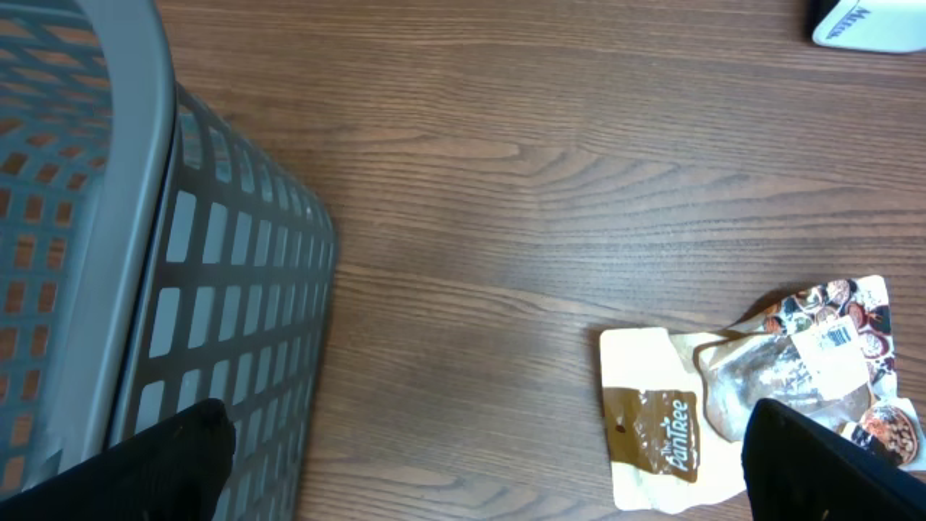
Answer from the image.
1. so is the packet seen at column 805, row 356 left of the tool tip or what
No.
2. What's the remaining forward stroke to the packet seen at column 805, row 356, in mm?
200 mm in the pointing direction.
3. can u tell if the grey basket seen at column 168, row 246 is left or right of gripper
Pretty sure it's left.
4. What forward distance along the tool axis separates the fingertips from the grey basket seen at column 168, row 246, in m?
Approx. 0.079 m.
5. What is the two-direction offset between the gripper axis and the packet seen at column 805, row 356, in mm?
It's 245 mm to the right and 136 mm down in the gripper's frame.
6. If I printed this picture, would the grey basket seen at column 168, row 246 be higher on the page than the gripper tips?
Yes.
